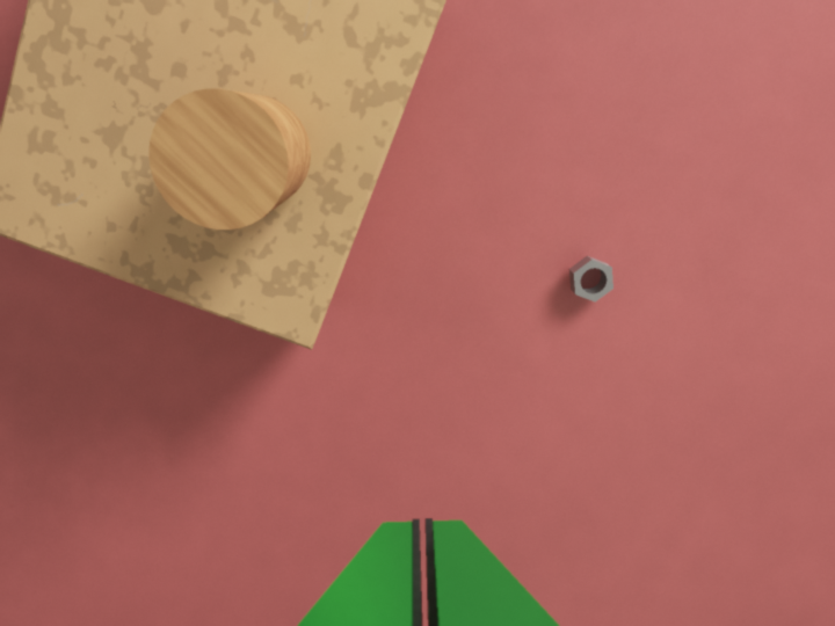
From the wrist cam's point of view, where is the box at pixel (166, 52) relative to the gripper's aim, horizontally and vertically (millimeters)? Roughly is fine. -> 47 to the left and 69 up
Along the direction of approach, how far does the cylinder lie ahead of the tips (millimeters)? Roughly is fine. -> 30
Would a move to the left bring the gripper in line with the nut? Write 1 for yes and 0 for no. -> 0
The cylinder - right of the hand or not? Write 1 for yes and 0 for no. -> 0
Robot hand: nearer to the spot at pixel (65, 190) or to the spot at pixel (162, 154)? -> spot at pixel (162, 154)
